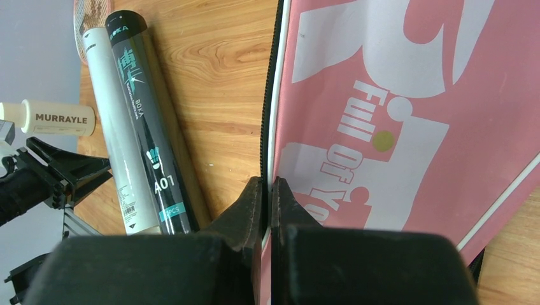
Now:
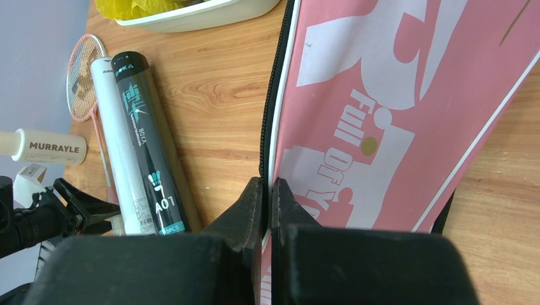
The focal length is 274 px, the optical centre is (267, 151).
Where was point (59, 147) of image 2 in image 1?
[66, 118]
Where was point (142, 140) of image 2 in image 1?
[139, 113]
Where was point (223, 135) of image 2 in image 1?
[226, 106]
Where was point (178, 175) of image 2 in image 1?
[179, 151]
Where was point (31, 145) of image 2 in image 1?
[37, 116]
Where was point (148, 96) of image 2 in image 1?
[145, 63]
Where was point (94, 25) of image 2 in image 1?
out of view
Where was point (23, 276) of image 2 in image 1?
[51, 240]
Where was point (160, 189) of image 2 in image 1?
[160, 166]
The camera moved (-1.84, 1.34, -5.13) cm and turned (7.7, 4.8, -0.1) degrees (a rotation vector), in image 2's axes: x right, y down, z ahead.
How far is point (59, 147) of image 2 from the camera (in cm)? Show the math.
In image 1: (66, 118)
Lens distortion: small
Without the rotation = (66, 118) rotated by (-7.7, -4.8, 0.1) degrees = (30, 154)
Parallax in x = 30 − 59 = -29 px
Pixels from centre = 30 − 267 = -237 px
Depth = (focal length × move right − pixels from centre × move ahead) / parallax = (274 × (-1.84) − (-237) × (-5.13)) / (-29) = (-504.16 − 1215.81) / (-29) = -1719.97 / (-29) = 59.3 cm
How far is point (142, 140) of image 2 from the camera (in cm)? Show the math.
In image 1: (139, 113)
Lens distortion: small
Without the rotation = (139, 113) rotated by (-7.7, -4.8, 0.1) degrees = (111, 149)
Parallax in x = 111 − 142 = -31 px
Pixels from centre = 111 − 267 = -156 px
Depth = (focal length × move right − pixels from centre × move ahead) / parallax = (274 × (-1.84) − (-156) × (-5.13)) / (-31) = (-504.16 − 800.28) / (-31) = -1304.44 / (-31) = 42.1 cm
